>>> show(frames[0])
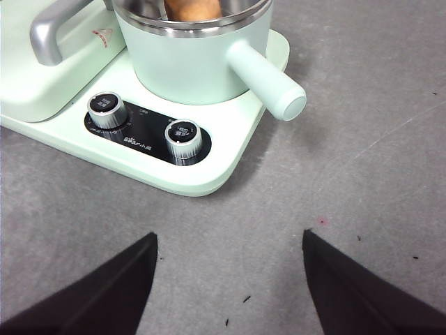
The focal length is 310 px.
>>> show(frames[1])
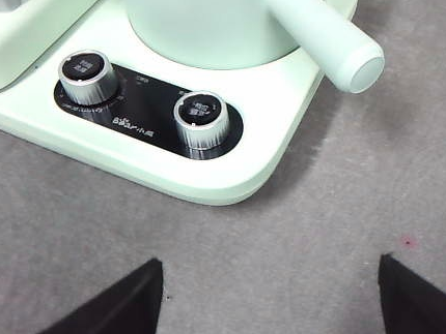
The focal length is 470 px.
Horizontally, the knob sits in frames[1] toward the left.
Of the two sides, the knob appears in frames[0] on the left.
